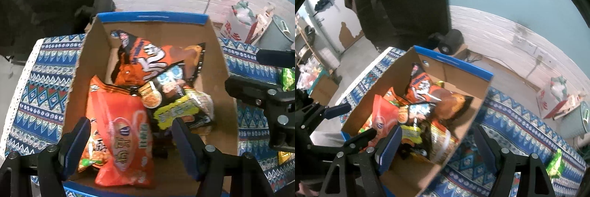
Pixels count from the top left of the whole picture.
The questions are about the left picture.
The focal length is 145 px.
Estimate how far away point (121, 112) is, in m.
0.183
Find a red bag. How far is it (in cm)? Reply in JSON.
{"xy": [127, 135], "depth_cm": 17.5}
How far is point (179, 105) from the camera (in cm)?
17.3
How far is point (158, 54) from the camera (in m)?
0.206
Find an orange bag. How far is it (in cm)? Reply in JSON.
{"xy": [145, 61], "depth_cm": 21.2}
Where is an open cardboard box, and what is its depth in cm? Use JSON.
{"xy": [152, 19], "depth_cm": 26.1}
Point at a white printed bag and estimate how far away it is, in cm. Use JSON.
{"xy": [238, 28], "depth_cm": 59.2}
